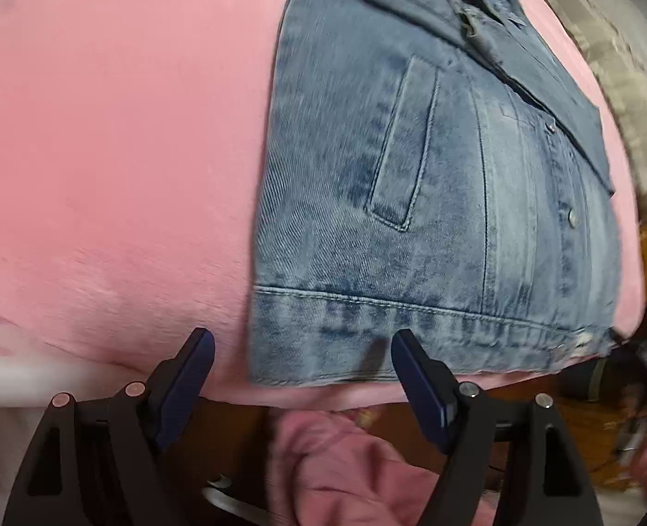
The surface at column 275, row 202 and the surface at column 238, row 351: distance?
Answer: My estimate is 7.3 cm.
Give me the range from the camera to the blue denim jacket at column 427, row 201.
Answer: Depth: 15.7 cm.
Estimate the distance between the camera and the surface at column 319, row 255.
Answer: Roughly 13.3 cm.
